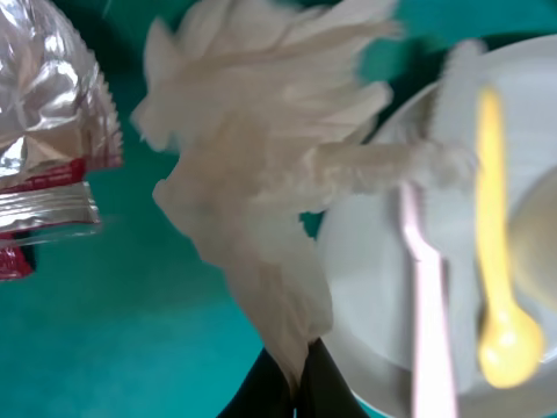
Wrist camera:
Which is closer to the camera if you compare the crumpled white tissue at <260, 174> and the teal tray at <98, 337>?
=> the crumpled white tissue
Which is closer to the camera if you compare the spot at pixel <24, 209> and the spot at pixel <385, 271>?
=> the spot at pixel <24, 209>
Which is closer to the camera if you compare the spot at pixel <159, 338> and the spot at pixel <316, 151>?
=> the spot at pixel <316, 151>
